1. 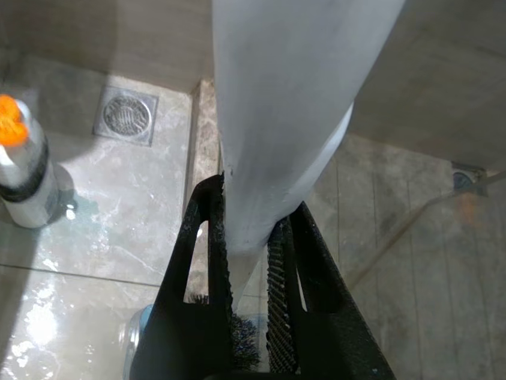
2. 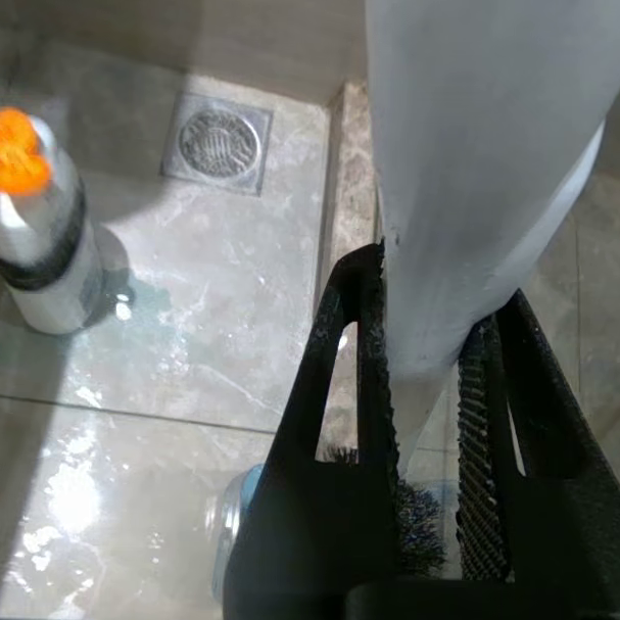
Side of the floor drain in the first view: left.
